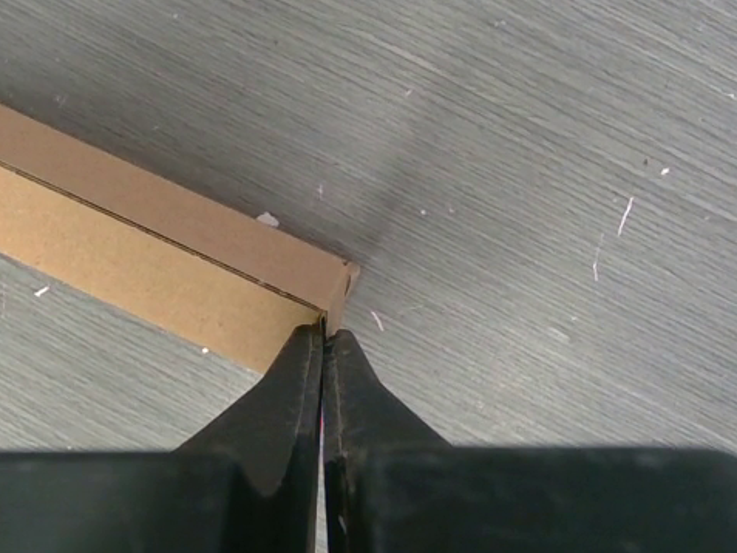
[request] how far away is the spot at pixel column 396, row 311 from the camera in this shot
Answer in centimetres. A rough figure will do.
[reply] 29 cm
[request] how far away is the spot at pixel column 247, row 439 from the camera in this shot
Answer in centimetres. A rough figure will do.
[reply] 8 cm
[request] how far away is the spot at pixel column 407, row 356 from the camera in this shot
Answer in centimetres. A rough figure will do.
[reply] 29 cm
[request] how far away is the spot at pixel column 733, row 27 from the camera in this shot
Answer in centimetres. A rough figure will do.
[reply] 28 cm
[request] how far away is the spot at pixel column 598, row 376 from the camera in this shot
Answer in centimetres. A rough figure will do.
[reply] 29 cm
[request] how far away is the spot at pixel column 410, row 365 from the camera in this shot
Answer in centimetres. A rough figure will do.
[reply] 29 cm
